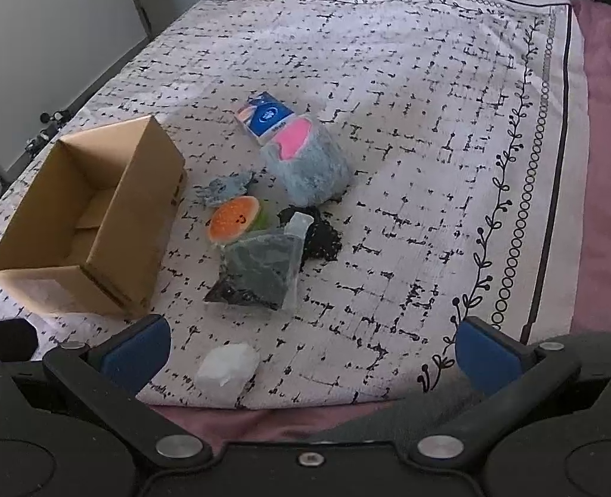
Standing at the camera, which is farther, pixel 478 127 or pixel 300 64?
pixel 300 64

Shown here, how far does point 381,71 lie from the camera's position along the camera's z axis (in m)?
0.54

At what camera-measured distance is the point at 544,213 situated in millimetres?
378

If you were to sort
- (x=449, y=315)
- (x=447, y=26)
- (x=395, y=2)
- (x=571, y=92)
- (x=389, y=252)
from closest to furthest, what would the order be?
1. (x=449, y=315)
2. (x=389, y=252)
3. (x=571, y=92)
4. (x=447, y=26)
5. (x=395, y=2)

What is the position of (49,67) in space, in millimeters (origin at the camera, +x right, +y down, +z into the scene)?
(-1002, -677, 1414)

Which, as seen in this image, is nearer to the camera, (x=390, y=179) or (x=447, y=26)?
(x=390, y=179)

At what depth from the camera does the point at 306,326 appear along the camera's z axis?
1.167 feet

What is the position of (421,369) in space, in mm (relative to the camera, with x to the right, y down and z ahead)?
(85, 91, 315)

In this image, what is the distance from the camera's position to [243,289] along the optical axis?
0.36 meters

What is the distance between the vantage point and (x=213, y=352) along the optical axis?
329 millimetres

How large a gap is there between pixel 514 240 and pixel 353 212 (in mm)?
153

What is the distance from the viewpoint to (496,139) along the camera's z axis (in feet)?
1.43

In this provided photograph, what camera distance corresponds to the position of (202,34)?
748 mm

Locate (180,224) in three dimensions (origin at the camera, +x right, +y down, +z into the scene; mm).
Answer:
(-136, -25, 470)

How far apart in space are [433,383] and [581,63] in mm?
499

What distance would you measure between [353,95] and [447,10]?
272mm

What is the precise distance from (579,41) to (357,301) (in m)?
0.53

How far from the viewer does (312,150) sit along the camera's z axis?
384mm

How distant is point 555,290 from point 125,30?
6.426ft

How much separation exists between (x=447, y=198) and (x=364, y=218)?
8.4cm

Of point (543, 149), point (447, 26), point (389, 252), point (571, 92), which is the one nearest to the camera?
point (389, 252)

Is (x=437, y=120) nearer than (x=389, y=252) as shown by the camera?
No

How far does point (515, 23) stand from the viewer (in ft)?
1.86
